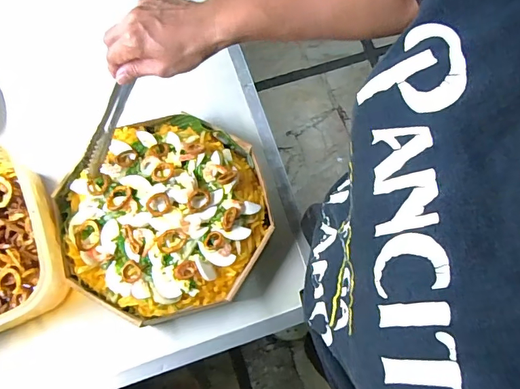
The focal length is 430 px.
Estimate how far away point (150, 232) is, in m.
0.519
